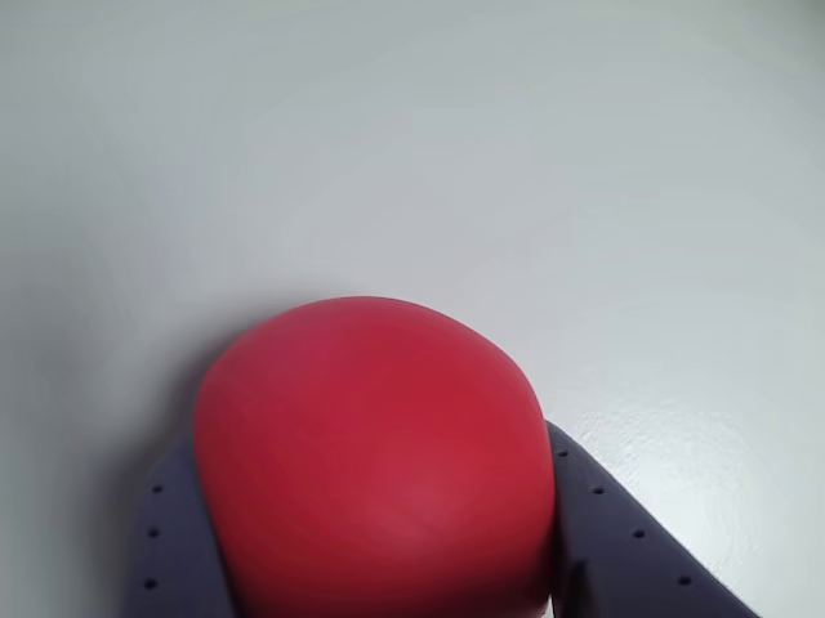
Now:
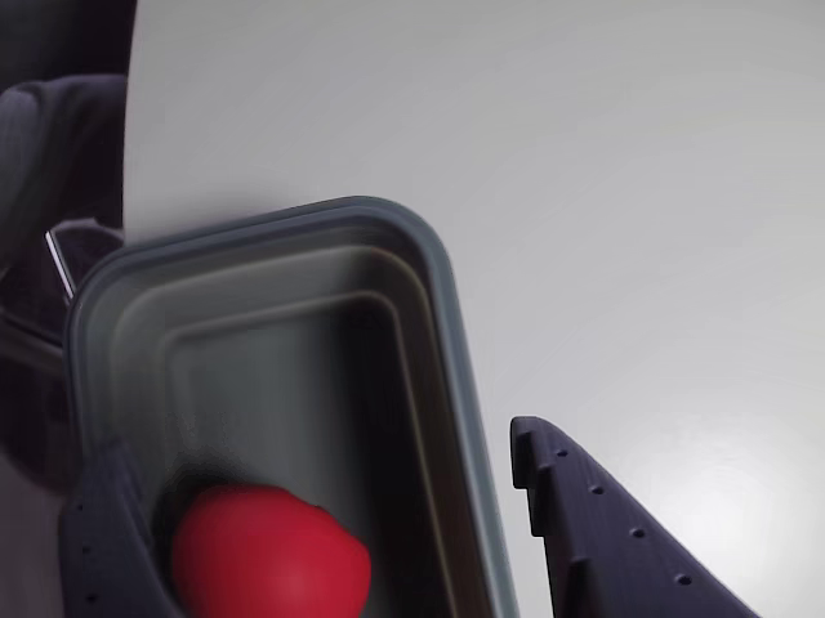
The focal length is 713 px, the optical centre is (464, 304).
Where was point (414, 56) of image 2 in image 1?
out of view
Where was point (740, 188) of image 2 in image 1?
[238, 232]
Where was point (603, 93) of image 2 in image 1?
[31, 182]
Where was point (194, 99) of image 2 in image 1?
out of view
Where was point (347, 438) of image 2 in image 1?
out of view
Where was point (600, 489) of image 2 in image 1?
on the gripper
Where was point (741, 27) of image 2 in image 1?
out of view
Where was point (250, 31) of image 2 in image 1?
out of view
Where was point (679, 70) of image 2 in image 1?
[136, 78]
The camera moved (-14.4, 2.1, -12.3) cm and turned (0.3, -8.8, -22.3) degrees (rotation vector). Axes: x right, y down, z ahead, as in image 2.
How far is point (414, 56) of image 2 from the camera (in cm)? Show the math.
In image 1: out of view, so can't triangulate
Estimated depth ≈ 31.4 cm
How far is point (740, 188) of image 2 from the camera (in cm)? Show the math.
In image 1: (238, 232)
Lens distortion: too large to triangulate
Estimated depth ≈ 29.4 cm
